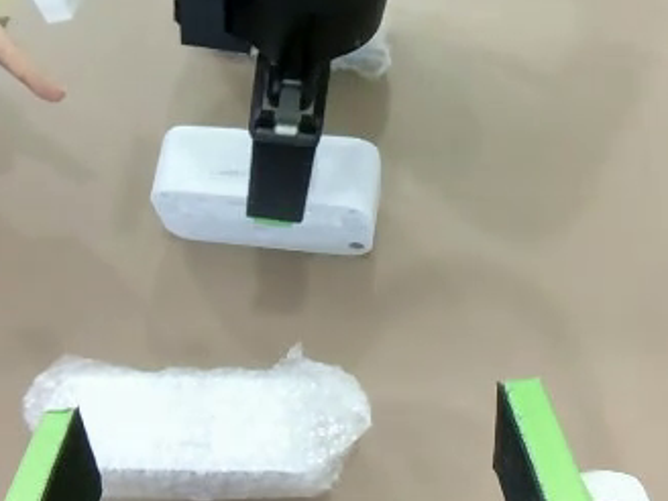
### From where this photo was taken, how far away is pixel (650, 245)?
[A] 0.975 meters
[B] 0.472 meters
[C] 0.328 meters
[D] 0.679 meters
[B] 0.472 meters

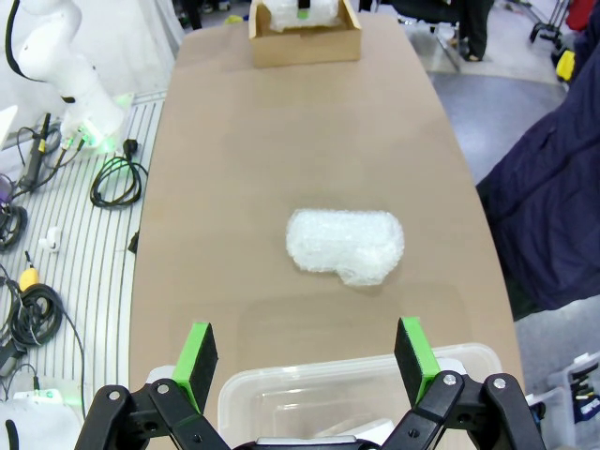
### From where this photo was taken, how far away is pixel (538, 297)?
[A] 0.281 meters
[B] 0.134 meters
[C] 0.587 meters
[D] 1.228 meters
[C] 0.587 meters

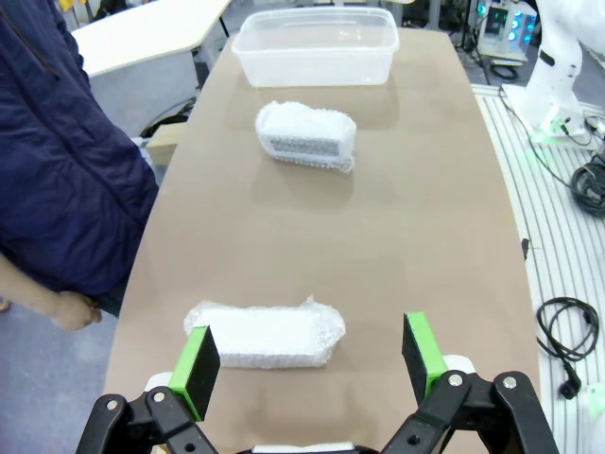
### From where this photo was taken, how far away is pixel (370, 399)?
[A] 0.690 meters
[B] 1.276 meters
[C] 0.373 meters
[C] 0.373 meters

